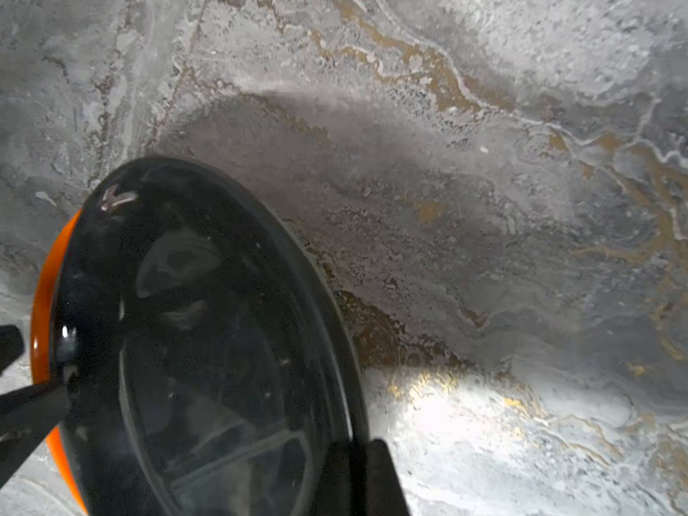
Question: Pixel (399, 79) — depth?
Answer: ~13.9 centimeters

Question: What's the 3D distance pixel (312, 139) to pixel (399, 79)?
Answer: ~3.9 centimeters

Question: Distance of pixel (67, 418) from the lens?
Answer: ~17.8 centimeters

Question: Please report the distance between the lens and pixel (312, 139).
Answer: ~15.2 centimeters

Question: Is it pixel (65, 115) or pixel (493, 147) that's closer to the camera?
Answer: pixel (493, 147)

Question: the depth at pixel (50, 199)?
Answer: ~19.8 centimeters

